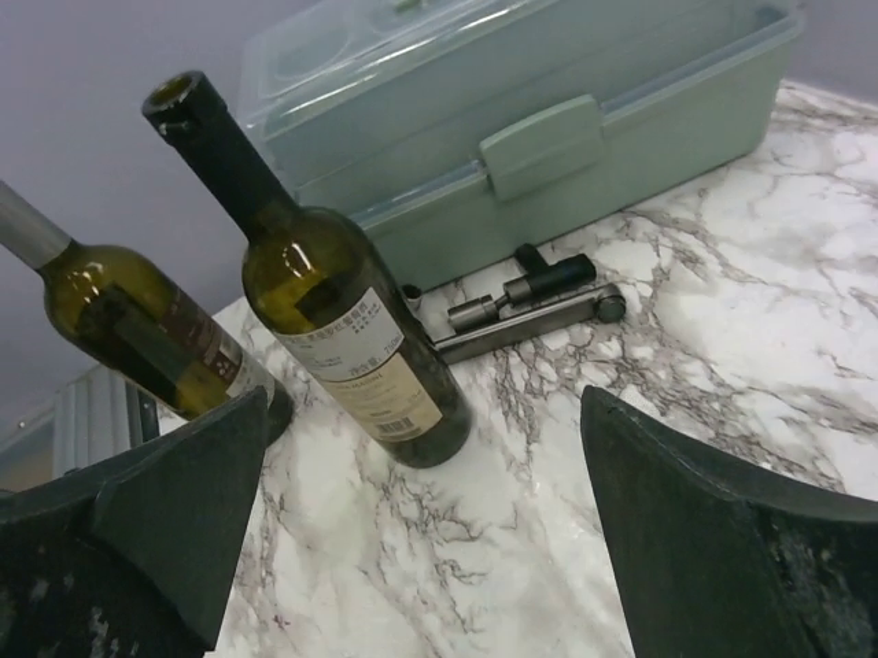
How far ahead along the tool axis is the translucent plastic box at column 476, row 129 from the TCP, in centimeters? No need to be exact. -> 29 cm
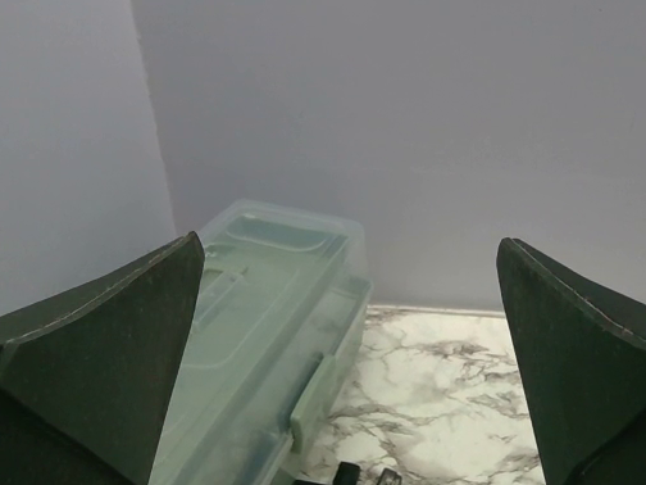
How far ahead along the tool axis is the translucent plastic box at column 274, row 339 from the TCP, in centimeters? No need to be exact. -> 11 cm
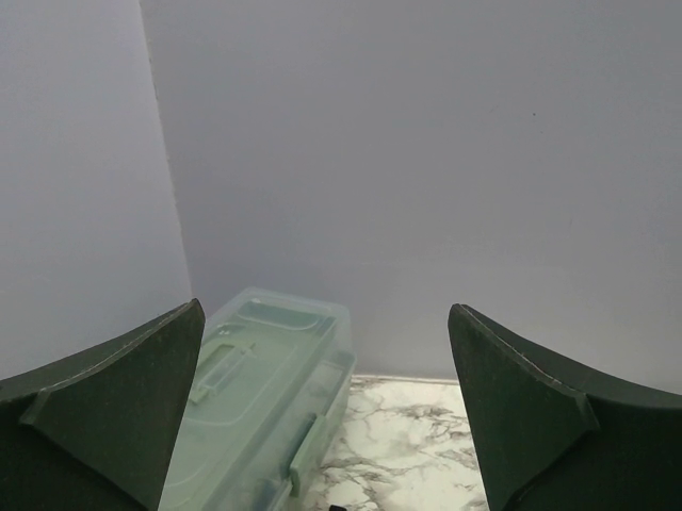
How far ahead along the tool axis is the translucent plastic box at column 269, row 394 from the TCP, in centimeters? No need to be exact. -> 11 cm
